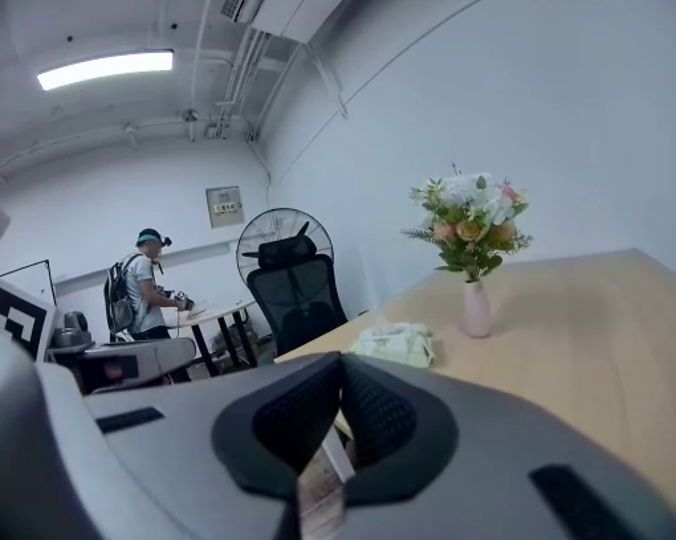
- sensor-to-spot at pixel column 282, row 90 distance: 183.9 centimetres.
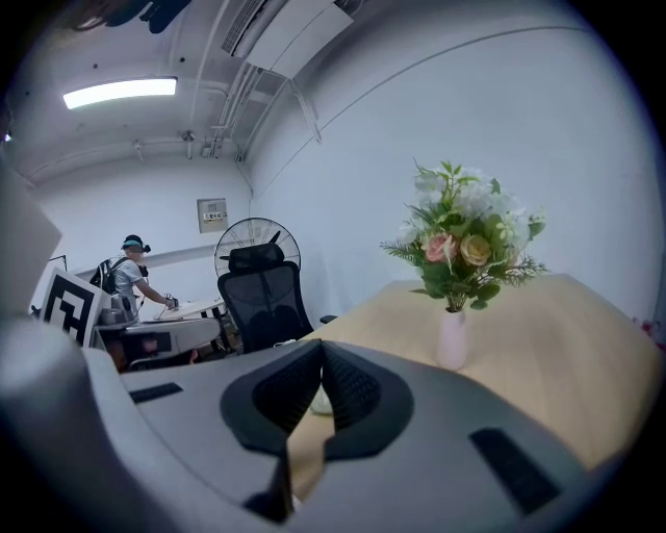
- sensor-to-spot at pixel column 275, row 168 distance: 181.3 centimetres.
